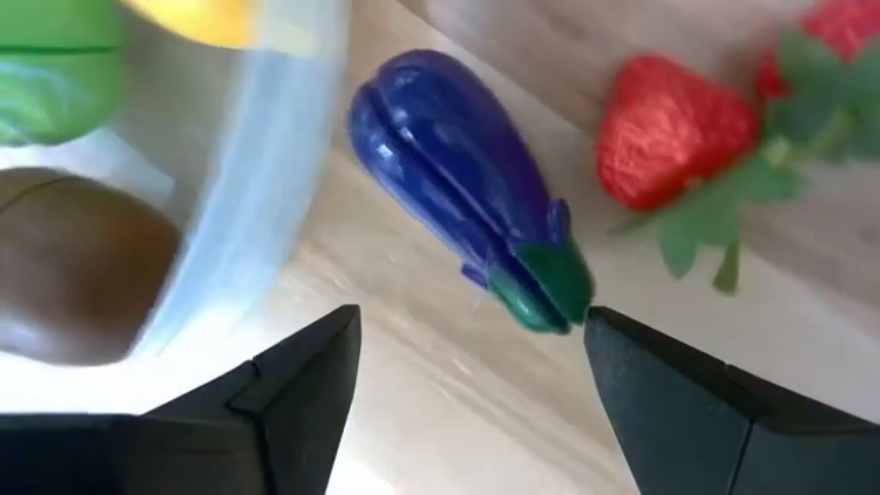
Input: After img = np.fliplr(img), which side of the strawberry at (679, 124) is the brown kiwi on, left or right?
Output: right
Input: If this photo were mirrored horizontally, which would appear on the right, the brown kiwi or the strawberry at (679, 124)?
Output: the brown kiwi
